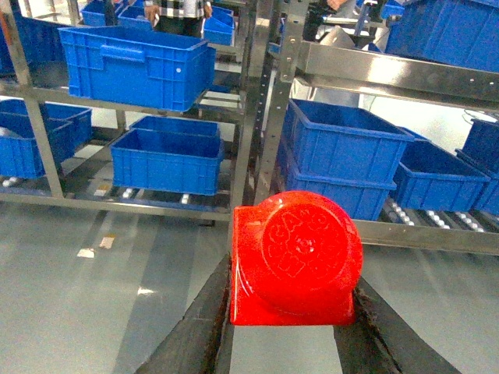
will need to grip the red block at pixel (296,261), how wide is it
Answer in meters. Round it. 0.03 meters
